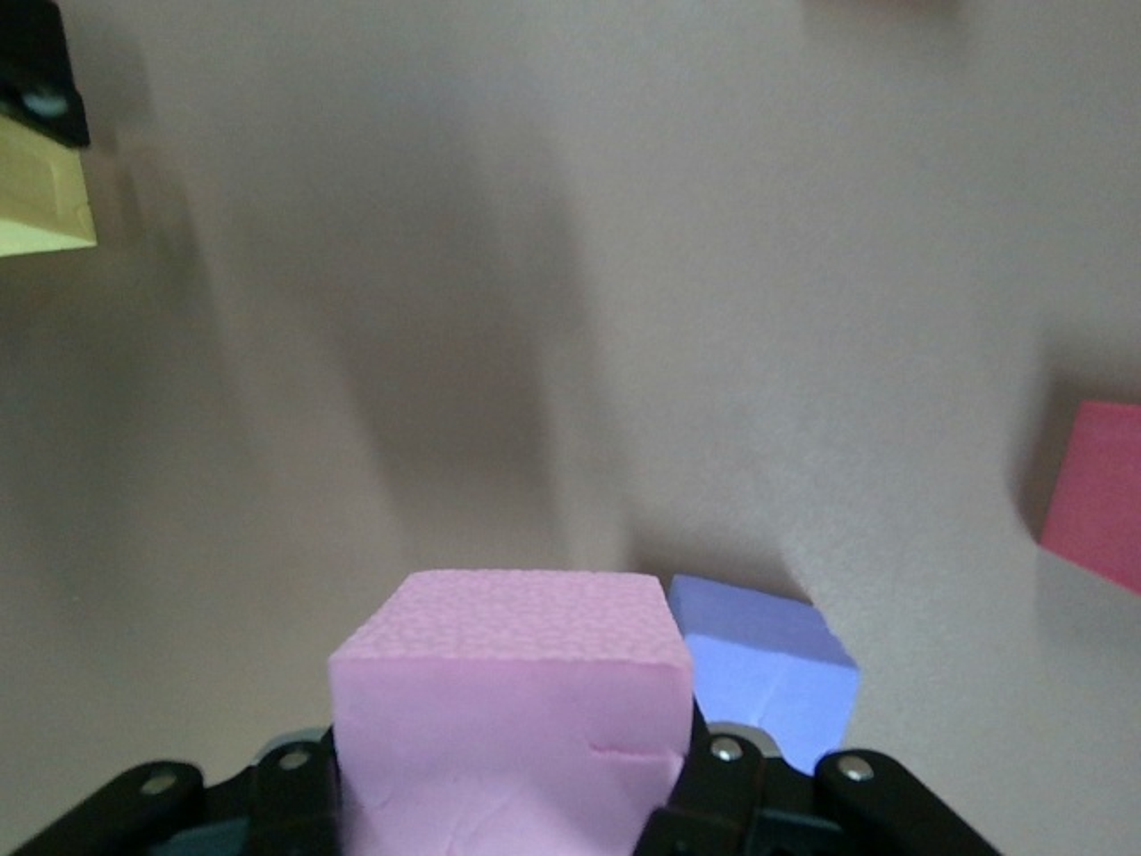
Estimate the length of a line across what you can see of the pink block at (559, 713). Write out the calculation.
True size ~ 5.7 cm
Endpoints: (334, 713), (690, 713)
Size in pixels = 690 - 334 = 356 px
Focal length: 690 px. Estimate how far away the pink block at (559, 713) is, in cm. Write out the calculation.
Distance from the camera = focal length * true size / size in pixels = 690 * 5.7 / 356 = 11.0 cm
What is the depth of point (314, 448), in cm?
28.8
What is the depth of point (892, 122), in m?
0.254
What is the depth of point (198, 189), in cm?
27.7
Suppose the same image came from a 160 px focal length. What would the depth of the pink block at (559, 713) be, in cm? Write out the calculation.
Distance from the camera = focal length * true size / size in pixels = 160 * 5.7 / 356 = 2.6 cm
